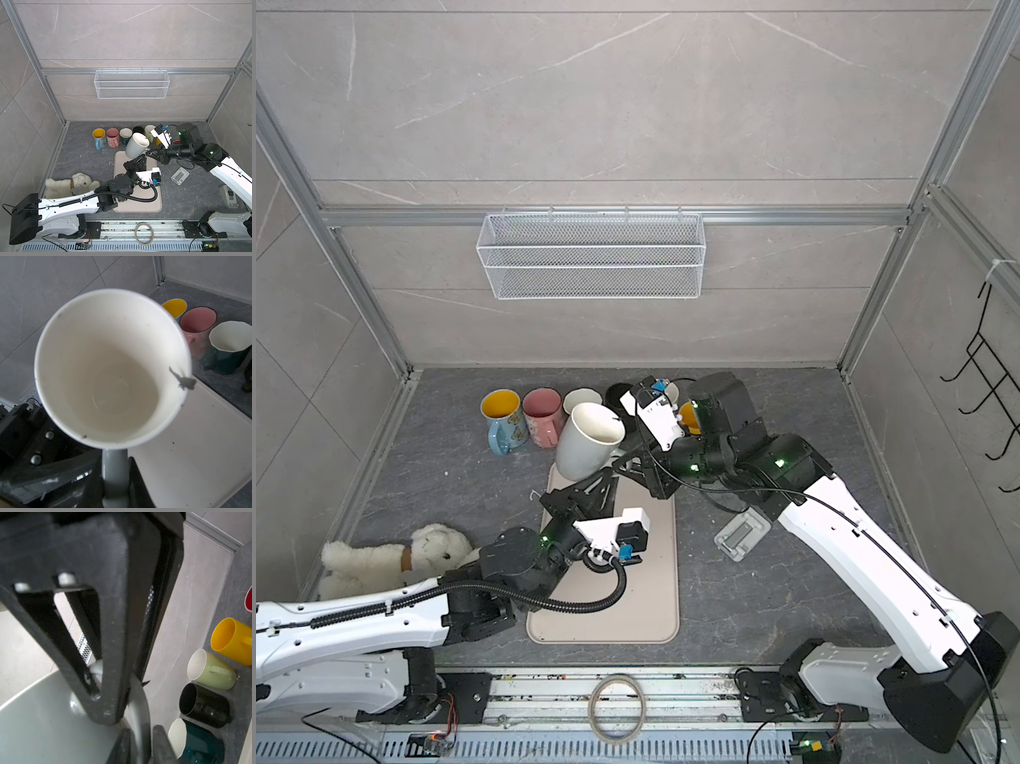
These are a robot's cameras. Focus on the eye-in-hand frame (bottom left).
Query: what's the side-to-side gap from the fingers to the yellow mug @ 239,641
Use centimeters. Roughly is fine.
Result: right by 22 cm
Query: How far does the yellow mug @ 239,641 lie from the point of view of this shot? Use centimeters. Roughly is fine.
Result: roughly 37 cm
